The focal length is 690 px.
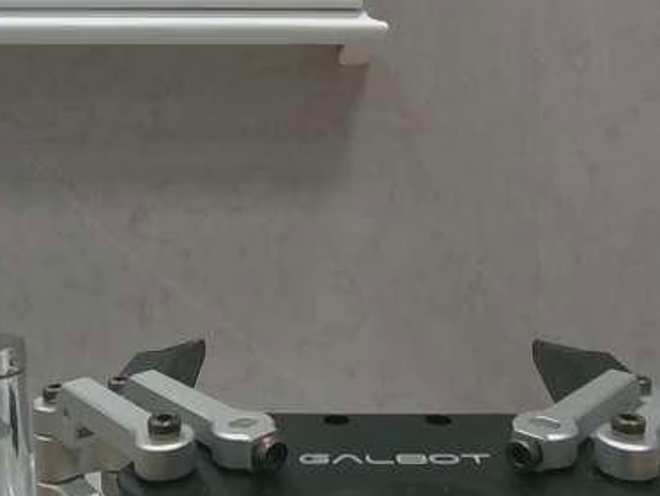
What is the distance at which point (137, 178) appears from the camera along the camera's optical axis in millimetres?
651

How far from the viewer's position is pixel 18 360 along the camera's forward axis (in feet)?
1.90

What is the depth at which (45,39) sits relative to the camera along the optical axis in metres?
0.54

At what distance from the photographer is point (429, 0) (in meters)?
0.65

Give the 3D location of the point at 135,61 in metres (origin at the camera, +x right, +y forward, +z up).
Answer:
(-0.184, 0.641, 0.176)

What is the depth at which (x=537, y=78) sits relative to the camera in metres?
0.67

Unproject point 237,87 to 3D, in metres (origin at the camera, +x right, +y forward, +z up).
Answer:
(-0.088, 0.649, 0.153)

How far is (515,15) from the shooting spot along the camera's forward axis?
66.0cm

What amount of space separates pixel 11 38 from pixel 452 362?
48.7cm

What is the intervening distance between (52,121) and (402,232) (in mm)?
348

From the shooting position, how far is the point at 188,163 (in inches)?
25.70

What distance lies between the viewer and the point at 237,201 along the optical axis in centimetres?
65.9

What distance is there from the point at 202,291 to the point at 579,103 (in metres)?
0.41

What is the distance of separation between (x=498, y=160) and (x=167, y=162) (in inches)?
12.56

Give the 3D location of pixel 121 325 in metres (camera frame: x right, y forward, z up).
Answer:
(-0.197, 0.662, -0.072)

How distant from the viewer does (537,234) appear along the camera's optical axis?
0.68 metres

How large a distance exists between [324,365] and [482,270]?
0.18m

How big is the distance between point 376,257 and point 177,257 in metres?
0.19
